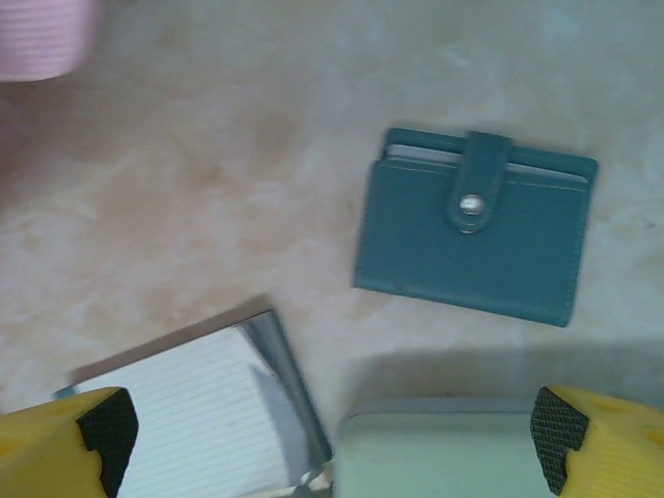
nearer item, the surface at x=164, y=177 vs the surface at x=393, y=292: the surface at x=393, y=292
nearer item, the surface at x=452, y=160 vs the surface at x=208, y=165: the surface at x=452, y=160
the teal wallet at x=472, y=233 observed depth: 0.199 meters
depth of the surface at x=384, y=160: 0.207 meters
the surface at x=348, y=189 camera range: 0.222 meters
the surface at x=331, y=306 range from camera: 0.227 meters
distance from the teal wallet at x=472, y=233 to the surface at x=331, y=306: 0.084 meters
